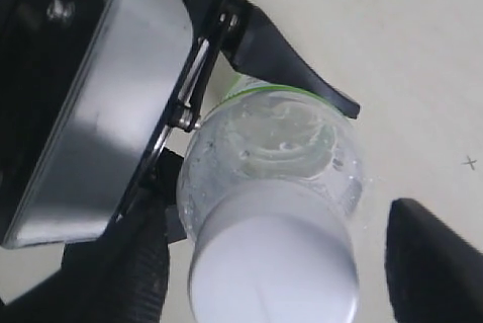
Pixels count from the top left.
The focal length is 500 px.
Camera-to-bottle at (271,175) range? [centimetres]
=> Around 13.5 centimeters.
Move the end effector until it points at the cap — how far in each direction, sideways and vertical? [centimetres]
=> 0.2 centimeters left and 0.2 centimeters down.
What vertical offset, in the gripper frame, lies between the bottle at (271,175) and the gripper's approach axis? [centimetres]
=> 0.6 centimeters up.
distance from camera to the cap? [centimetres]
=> Around 11.0 centimeters.
